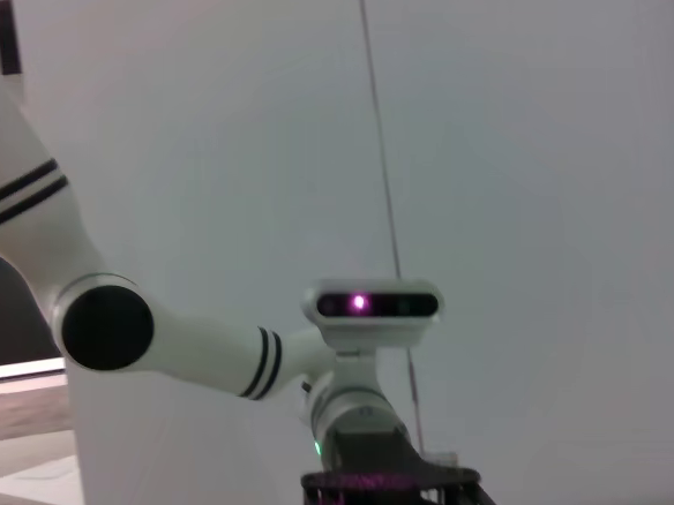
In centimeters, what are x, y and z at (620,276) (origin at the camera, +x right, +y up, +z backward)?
(35.2, -2.9, -87.2)

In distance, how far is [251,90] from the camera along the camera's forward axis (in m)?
0.844

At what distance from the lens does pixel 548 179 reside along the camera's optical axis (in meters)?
0.865

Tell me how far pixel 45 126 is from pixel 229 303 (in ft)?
0.978

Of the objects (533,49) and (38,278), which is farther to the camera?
(533,49)

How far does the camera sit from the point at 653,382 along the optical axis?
87.5cm

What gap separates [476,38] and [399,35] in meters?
0.093

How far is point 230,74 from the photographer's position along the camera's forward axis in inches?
33.16

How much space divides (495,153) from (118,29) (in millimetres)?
476

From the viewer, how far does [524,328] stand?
2.848 feet

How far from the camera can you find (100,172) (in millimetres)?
835

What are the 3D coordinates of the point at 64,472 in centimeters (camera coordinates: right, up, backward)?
(-45.6, -36.8, -118.3)

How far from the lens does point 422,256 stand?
860 millimetres

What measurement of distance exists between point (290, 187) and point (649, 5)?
494 mm

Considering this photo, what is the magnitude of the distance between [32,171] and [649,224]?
2.352 ft

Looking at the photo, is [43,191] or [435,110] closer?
[43,191]

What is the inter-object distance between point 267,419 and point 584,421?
393mm

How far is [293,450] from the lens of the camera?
855 mm

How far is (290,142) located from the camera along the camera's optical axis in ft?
2.780

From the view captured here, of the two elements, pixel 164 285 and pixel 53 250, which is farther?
pixel 164 285

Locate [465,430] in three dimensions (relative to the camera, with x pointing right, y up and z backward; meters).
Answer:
(0.159, -0.221, -0.866)
